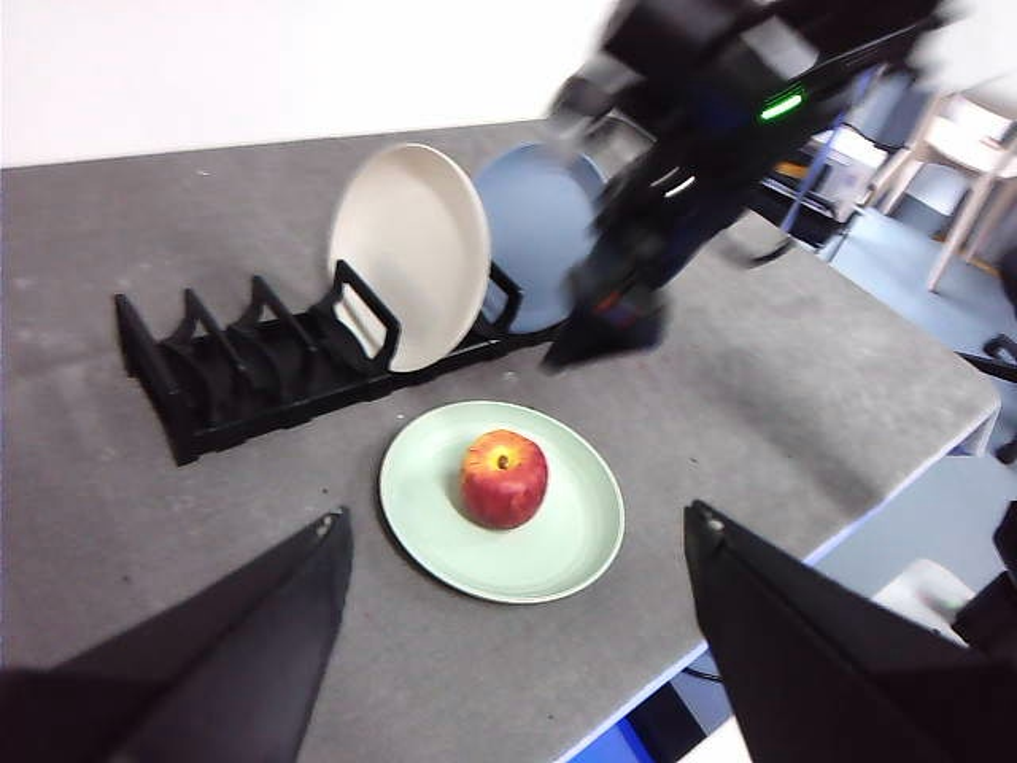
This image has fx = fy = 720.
In camera coordinates, the apple has a depth of 0.54 m.
To grasp the apple, the gripper must open about 0.07 m.
Relative to the camera, the rack sits at a depth of 0.61 m.
The depth of the plate is 0.58 m.
